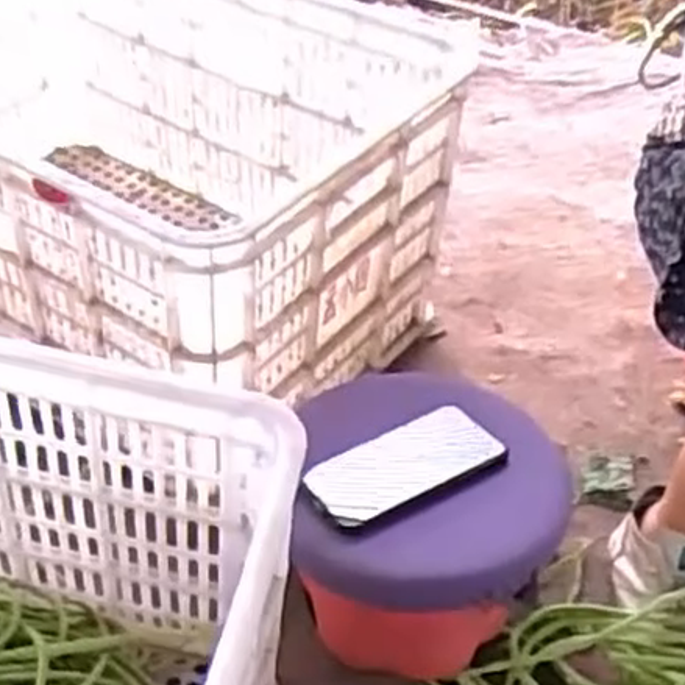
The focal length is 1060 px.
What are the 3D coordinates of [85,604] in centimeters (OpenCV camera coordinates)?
(-21.6, 21.9, 86.2)

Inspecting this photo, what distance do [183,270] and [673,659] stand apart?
1.640ft

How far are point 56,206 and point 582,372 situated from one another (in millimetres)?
613

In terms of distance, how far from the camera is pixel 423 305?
118.1 cm

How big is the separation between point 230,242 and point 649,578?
0.45 m

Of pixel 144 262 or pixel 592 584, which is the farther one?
pixel 592 584

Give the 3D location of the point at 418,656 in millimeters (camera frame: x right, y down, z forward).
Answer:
(64, 262, 870)

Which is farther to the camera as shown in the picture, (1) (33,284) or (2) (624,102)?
(2) (624,102)

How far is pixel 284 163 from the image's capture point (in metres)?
1.22

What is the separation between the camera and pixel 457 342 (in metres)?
1.22

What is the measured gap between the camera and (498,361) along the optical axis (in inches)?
47.60

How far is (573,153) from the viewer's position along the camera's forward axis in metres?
1.49

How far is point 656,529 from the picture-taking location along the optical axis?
91.9cm

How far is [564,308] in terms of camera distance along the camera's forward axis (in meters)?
1.25

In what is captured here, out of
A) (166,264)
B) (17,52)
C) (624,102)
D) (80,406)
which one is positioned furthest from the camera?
(624,102)

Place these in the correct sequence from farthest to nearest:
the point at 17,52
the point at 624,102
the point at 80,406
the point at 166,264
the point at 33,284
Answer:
the point at 624,102, the point at 17,52, the point at 33,284, the point at 166,264, the point at 80,406

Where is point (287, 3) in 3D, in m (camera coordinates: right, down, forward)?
(-0.054, -0.325, 1.067)

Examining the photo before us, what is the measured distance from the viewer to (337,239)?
0.95 metres

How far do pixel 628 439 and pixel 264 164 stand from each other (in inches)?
19.85

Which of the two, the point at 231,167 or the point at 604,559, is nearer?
the point at 604,559

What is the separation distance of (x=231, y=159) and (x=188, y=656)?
0.61m

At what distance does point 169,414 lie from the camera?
70.2 centimetres

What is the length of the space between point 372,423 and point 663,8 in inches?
82.66
